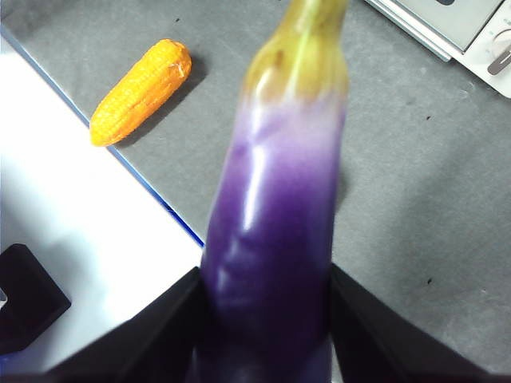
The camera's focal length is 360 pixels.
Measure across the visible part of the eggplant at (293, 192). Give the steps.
True span ≈ 3.4 cm
Endpoints: (219, 188), (335, 195)
Span in pixels = √((335 - 219)² + (195 - 188)²) = 116 px
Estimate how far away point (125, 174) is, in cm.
38.2
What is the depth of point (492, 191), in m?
0.355
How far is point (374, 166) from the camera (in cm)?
36.9
